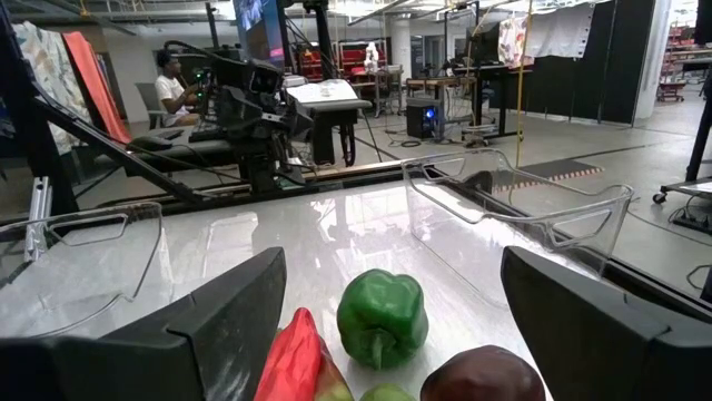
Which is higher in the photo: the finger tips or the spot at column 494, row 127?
The spot at column 494, row 127.

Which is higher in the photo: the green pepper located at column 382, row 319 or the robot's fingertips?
The robot's fingertips.

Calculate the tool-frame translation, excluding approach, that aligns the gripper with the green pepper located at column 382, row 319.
Right by 0.3 inches, then down by 5.1 inches.

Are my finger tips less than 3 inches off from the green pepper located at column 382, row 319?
No.

